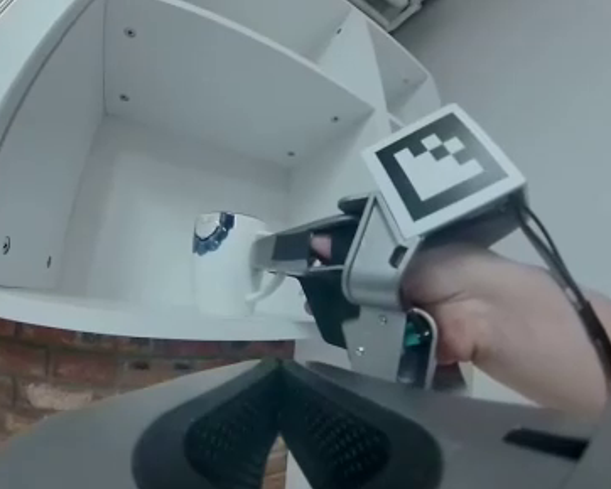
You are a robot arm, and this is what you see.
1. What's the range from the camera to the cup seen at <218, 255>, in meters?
Looks like 0.215 meters.
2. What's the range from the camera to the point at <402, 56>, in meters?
Looks like 0.547 meters.
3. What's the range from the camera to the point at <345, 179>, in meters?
Looks like 0.406 meters.
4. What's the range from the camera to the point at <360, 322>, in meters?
Looks like 0.147 meters.
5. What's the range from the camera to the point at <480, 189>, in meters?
Looks like 0.107 meters.
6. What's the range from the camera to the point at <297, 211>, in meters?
Looks like 0.501 meters.
